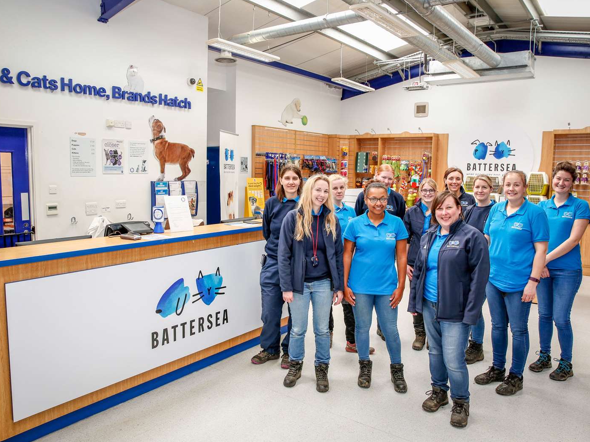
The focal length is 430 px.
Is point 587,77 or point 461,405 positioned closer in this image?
point 461,405

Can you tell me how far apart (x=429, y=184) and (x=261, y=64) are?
5503 mm

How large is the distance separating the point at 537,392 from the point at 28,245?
3829 mm

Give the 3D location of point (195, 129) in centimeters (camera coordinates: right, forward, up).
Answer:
(-154, 663, 141)

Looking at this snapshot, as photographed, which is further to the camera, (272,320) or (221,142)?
(221,142)

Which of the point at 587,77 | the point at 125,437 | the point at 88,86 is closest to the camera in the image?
the point at 125,437

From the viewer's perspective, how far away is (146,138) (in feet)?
19.6

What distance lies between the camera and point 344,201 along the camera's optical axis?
31.1 ft

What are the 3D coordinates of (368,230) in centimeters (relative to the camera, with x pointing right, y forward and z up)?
(52, 311, -7)

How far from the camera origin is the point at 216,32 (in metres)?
7.15

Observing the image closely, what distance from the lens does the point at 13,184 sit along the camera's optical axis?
4720mm

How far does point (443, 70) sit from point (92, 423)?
24.7 ft

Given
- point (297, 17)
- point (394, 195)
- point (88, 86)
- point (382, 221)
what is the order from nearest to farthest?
point (382, 221) < point (394, 195) < point (88, 86) < point (297, 17)

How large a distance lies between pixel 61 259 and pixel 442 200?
7.71 feet

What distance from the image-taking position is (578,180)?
7663mm

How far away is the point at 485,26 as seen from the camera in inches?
297

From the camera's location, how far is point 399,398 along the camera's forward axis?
3.16m

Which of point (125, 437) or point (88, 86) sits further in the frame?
point (88, 86)

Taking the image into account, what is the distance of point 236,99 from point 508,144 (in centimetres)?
526

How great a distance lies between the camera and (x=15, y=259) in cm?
237

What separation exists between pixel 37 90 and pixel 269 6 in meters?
3.15

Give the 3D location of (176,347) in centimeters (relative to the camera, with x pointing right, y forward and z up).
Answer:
(-91, 330, -98)

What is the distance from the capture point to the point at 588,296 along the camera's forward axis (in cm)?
619
